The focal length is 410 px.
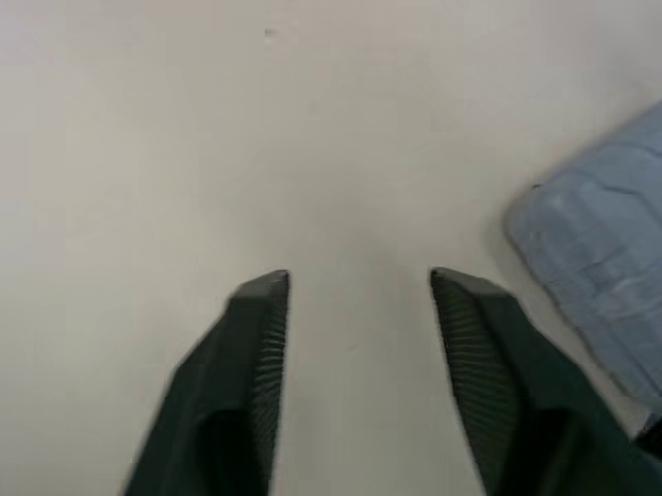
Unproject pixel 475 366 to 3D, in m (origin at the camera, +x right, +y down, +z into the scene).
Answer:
(0.026, 0.021, 0.073)

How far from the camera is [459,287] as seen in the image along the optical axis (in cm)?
8.2

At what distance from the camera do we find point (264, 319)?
71 mm

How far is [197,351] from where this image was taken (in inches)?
2.68

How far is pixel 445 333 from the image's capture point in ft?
0.30

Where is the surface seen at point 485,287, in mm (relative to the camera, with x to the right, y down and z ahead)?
(30, 7, 80)

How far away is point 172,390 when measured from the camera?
0.06m

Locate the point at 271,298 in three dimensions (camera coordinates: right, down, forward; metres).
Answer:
(-0.011, 0.009, 0.077)

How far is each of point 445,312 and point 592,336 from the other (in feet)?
0.47

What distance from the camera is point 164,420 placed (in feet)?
0.20

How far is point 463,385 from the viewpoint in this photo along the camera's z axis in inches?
3.13

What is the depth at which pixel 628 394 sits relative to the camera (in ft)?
0.64

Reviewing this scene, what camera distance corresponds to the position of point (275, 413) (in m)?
0.07
